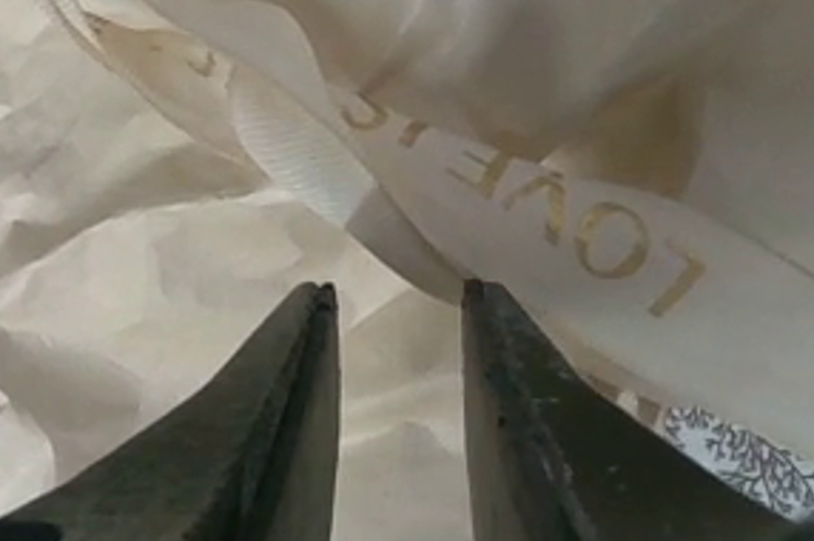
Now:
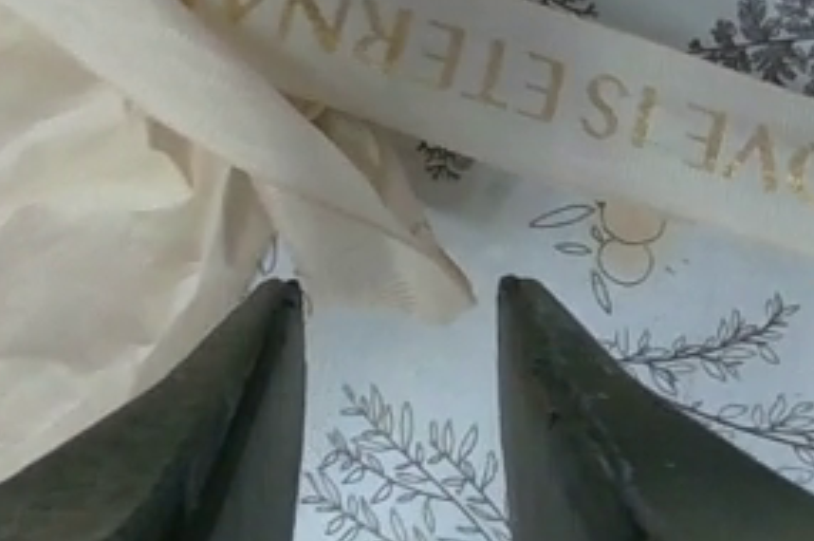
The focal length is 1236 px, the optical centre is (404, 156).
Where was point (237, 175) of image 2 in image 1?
hidden
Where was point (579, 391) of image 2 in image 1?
on the gripper
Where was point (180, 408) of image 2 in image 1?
on the gripper
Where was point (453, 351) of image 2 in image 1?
out of view
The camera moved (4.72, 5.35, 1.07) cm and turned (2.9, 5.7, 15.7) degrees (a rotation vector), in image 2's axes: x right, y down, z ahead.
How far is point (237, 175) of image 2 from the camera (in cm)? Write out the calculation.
Match in image 1: hidden, so can't triangulate
Depth by eye: about 17.2 cm
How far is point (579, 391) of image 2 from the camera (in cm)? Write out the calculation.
Match in image 1: it moves with the camera, so can't triangulate
Depth by eye: about 10.4 cm
